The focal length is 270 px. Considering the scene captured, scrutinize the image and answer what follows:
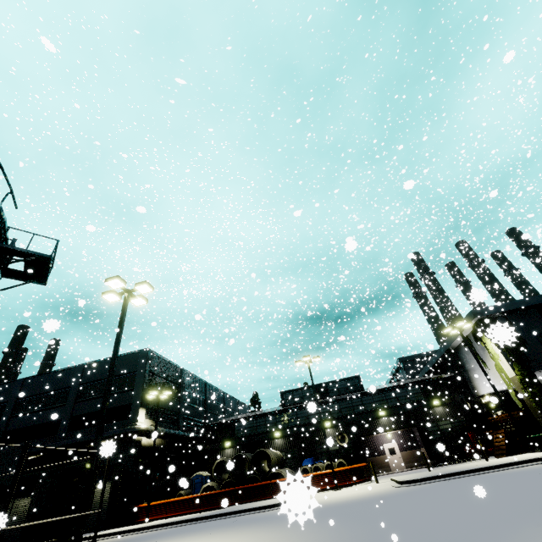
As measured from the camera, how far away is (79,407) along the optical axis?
28750 millimetres

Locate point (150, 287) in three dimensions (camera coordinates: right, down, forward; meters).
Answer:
(-6.00, 0.82, 13.48)

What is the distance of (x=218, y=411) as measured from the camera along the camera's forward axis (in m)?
46.2

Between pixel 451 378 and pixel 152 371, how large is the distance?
34.0 metres

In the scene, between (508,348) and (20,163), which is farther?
(508,348)

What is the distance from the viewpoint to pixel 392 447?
30.1 m

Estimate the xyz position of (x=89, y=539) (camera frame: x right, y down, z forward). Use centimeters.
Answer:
(-1229, 1813, 1833)

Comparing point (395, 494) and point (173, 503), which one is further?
point (173, 503)

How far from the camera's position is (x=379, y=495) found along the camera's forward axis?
47.6ft

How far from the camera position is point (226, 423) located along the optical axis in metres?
33.4

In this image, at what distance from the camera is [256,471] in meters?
24.2

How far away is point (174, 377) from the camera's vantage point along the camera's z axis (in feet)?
115

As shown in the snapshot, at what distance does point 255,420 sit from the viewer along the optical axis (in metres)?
33.0

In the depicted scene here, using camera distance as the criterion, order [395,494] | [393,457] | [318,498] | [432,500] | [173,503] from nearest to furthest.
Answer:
1. [432,500]
2. [395,494]
3. [318,498]
4. [173,503]
5. [393,457]

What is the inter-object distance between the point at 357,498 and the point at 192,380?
29607 millimetres

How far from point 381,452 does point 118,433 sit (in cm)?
2719

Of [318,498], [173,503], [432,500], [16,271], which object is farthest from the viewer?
[173,503]

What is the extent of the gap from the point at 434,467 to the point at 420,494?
15.0m

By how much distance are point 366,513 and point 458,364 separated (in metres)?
27.6

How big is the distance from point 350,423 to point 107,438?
24.7 metres

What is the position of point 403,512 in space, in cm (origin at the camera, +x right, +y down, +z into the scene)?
(459, 837, 938)

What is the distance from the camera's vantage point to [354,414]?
30.9 metres

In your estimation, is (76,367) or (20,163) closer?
(20,163)
